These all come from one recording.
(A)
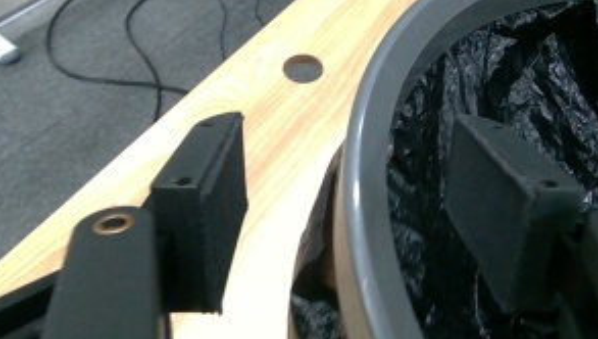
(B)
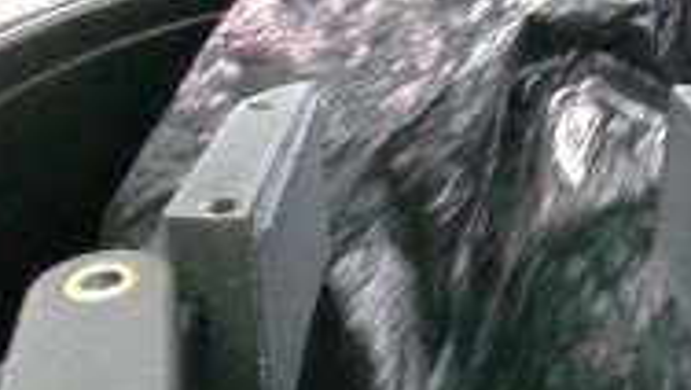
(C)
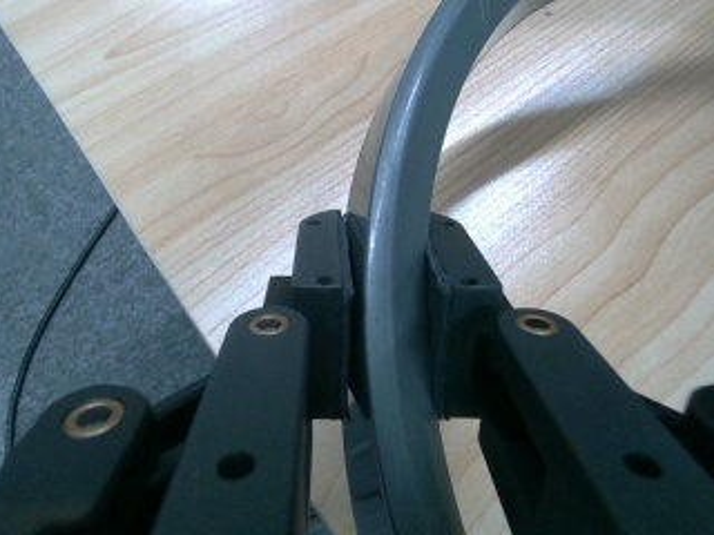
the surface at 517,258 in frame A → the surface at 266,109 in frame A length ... 17 inches.
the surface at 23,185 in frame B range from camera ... 9 inches.
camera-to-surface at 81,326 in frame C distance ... 32 inches.
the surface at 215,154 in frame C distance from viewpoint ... 7 inches.
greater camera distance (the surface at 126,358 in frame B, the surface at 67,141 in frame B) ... The surface at 67,141 in frame B.
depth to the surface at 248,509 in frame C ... 2 inches.
